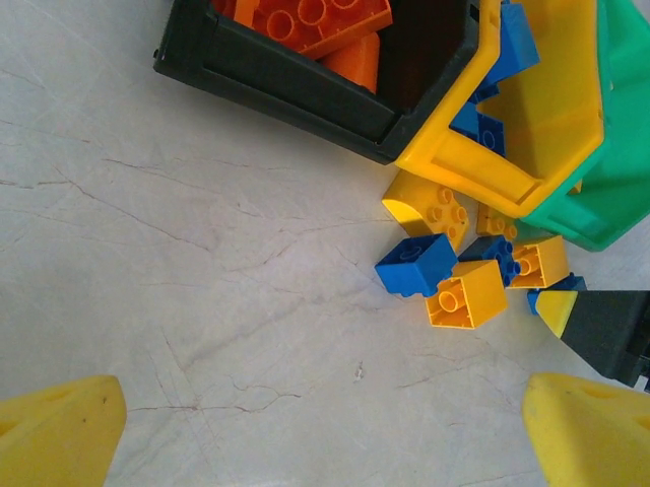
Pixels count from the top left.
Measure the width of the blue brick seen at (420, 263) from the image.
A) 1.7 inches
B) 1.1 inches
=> A
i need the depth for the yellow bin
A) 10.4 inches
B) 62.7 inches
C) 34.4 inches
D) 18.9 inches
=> A
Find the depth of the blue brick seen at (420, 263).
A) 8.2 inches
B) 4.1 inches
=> A
